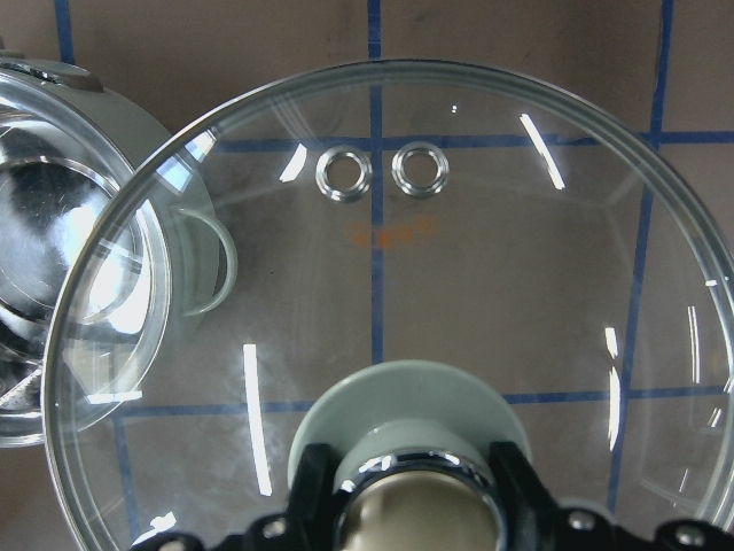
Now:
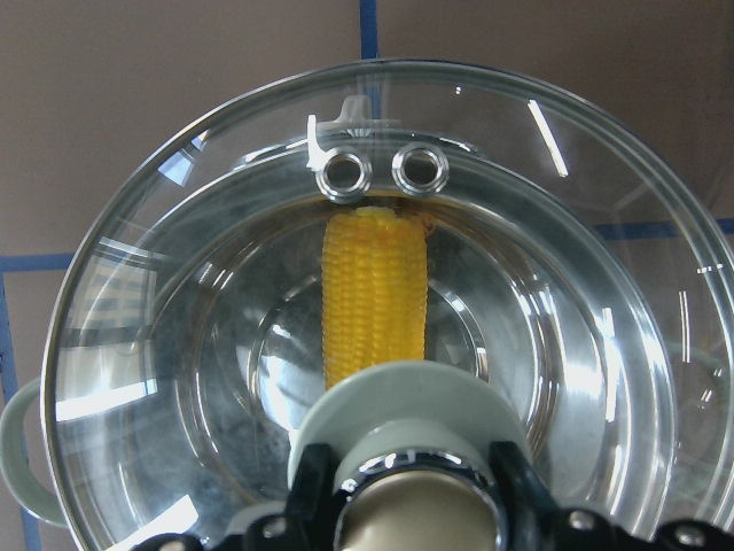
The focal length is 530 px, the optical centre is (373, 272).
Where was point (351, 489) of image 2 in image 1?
moved
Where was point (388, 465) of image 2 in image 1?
moved
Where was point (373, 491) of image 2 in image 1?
moved
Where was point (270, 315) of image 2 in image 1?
out of view
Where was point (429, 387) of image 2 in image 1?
moved
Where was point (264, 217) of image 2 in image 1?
out of view
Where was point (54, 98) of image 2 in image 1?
out of view
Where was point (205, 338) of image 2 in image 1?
out of view
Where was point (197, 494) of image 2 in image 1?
out of view
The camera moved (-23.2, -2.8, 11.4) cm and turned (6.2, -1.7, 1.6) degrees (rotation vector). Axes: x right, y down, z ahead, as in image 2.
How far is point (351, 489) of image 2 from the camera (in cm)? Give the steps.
Same point in image 1: it moved, so can't triangulate
Depth: about 12.6 cm
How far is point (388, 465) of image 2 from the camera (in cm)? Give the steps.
Same point in image 1: it moved, so can't triangulate
Depth: about 12.6 cm
